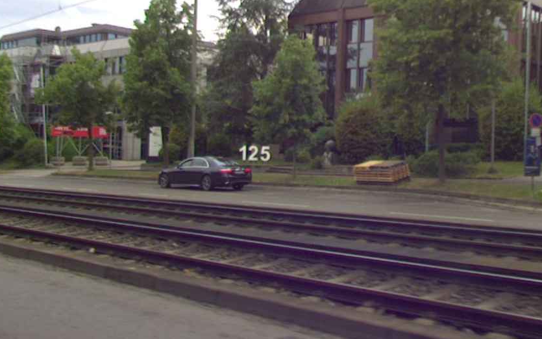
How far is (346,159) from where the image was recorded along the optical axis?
1386 inches

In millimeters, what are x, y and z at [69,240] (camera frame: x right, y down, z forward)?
(-3552, 1217, 12045)

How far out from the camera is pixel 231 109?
47.3 metres

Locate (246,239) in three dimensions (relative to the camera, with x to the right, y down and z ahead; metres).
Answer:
(-0.37, 1.09, 10.62)

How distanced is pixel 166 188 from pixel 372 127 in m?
11.1

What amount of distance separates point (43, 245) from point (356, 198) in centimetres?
1657

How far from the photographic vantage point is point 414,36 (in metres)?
23.0

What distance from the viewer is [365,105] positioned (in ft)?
112

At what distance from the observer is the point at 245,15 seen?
4342 cm

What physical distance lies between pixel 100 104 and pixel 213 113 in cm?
721

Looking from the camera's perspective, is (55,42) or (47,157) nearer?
(47,157)

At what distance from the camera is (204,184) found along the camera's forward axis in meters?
29.0

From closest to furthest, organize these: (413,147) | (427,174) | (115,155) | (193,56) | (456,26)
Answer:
(456,26), (427,174), (413,147), (193,56), (115,155)

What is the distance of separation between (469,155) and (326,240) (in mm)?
25118

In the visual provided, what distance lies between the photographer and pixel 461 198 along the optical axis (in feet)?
72.5

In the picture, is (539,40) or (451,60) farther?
(539,40)

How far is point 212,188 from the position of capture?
28.9m

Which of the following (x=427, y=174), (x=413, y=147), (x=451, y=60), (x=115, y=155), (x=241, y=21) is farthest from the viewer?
(x=115, y=155)

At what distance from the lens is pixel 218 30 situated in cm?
4526

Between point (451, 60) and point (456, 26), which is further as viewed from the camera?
point (451, 60)

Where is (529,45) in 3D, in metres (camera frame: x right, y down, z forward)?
(14.63, -6.82, 35.13)

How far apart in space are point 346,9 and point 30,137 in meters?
34.0

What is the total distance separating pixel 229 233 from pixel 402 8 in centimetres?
1483
